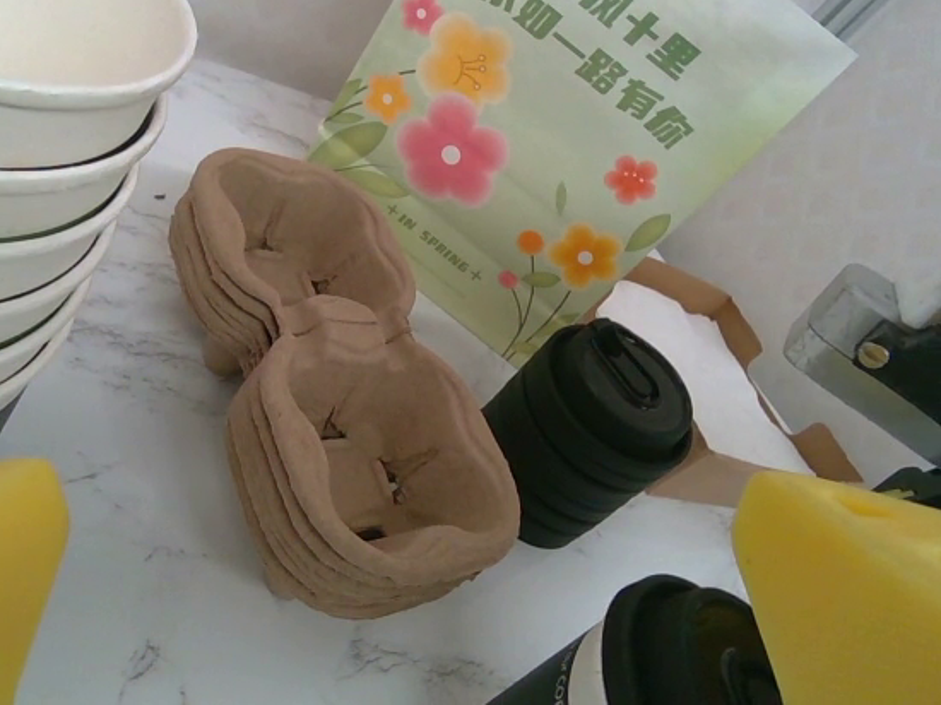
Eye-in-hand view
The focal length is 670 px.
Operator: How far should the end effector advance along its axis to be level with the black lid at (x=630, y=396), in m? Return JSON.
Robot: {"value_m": 0.19}
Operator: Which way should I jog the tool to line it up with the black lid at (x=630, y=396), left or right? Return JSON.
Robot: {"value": "right"}
